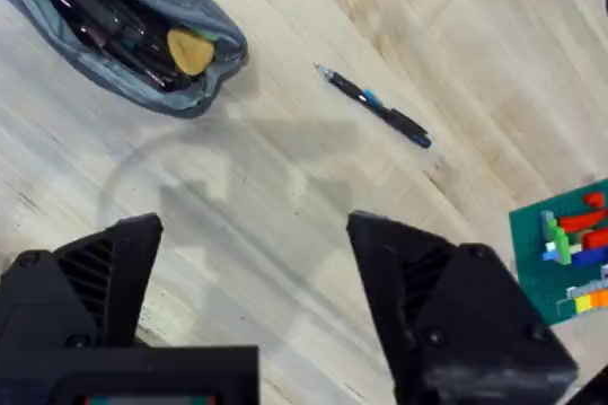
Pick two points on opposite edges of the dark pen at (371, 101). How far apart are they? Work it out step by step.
Physical size ≈ 14.2 cm
Edge pixels: (319, 64), (431, 144)
Apparent size = √((431 − 319)² + (144 − 64)²) = 138 px
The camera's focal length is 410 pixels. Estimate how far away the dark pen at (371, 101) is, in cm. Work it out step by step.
Distance = focal length × physical size ÷ apparent size = 410 × 14.2 ÷ 138 = 42.2 cm
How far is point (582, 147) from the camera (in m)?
0.456
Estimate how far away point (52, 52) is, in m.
0.366
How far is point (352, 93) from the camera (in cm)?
40.3
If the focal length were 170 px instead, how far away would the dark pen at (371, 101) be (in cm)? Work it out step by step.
Distance = focal length × physical size ÷ apparent size = 170 × 14.2 ÷ 138 = 17.5 cm
